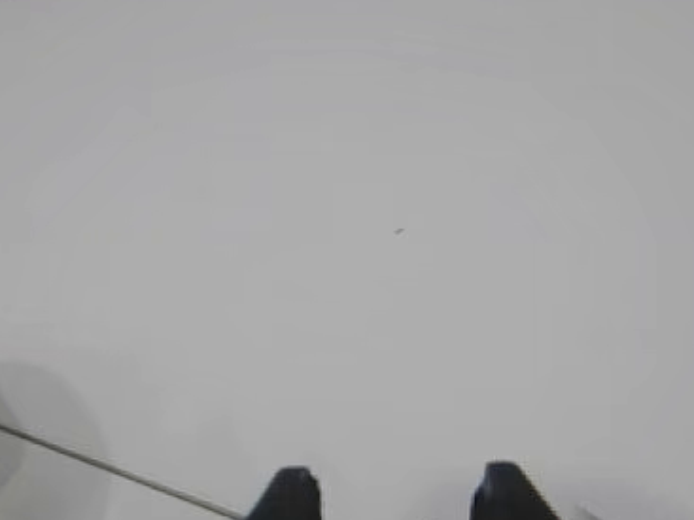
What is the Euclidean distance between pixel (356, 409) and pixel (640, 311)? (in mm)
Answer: 120 millimetres
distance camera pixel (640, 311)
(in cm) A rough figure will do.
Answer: 36 centimetres
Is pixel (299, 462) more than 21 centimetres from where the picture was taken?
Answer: yep
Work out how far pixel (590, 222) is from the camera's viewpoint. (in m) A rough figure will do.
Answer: 0.42 metres
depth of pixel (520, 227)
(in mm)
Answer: 425 millimetres
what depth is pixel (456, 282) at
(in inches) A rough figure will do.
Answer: 16 inches
